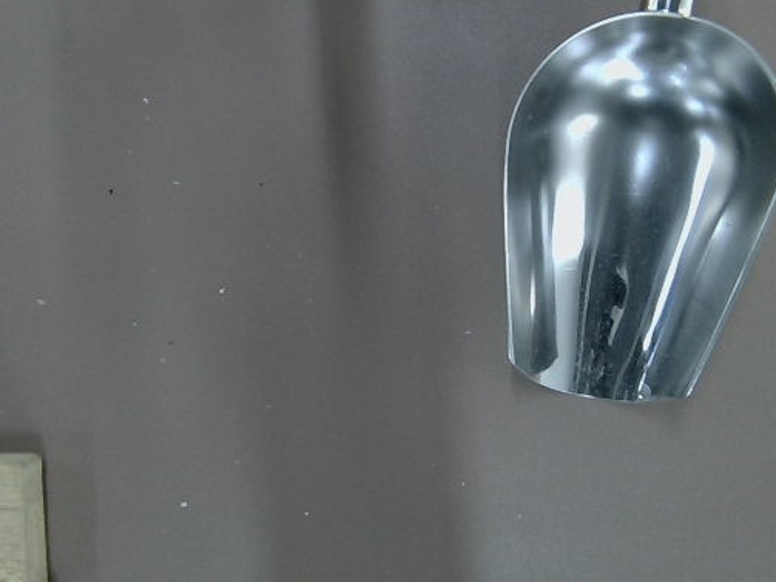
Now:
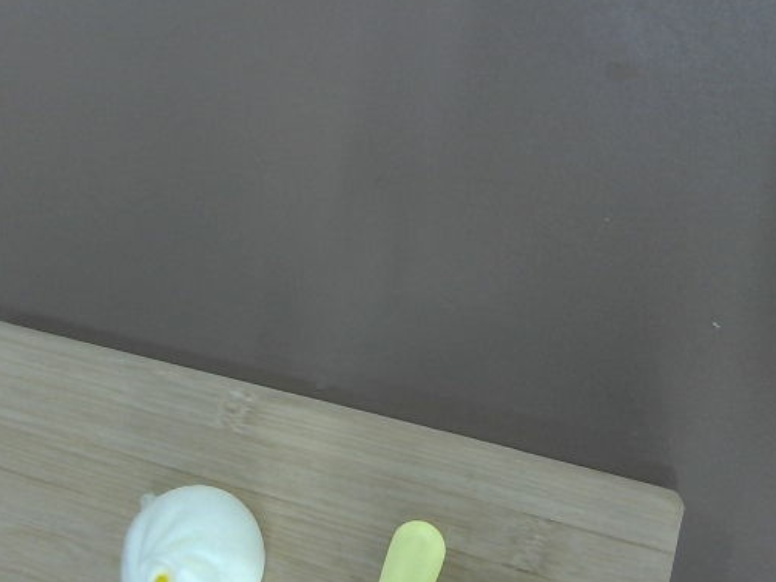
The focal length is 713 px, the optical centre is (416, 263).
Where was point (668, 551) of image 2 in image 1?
[16, 508]
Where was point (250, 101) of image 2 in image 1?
out of view
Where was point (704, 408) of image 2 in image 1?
[48, 375]
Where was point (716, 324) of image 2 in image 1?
[41, 301]
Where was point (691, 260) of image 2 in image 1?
[10, 250]
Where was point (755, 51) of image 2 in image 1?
[20, 57]
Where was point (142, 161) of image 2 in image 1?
out of view
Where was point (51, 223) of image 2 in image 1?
out of view
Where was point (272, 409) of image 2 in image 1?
out of view
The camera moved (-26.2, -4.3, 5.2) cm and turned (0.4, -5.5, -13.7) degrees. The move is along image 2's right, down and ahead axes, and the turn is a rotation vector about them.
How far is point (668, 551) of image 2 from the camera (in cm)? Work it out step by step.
Same point in image 1: (16, 508)
Lens distortion: small
With the camera's turn undone = (16, 508) rotated by (-0.4, 5.5, 13.7) degrees = (56, 412)
Disparity in x = 56 - 668 = -612 px
Pixels from centre = 56 - 416 = -360 px
Depth = (focal length * move right - pixels from centre * move ahead) / disparity = (713 * (-26.2) - (-360) * 5.2) / (-612) = (-18680.6 - (-1872)) / (-612) = -16808.6 / (-612) = 27.5 cm
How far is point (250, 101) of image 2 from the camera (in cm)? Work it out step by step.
Same point in image 1: out of view, so can't triangulate
Estimated depth: about 33.8 cm
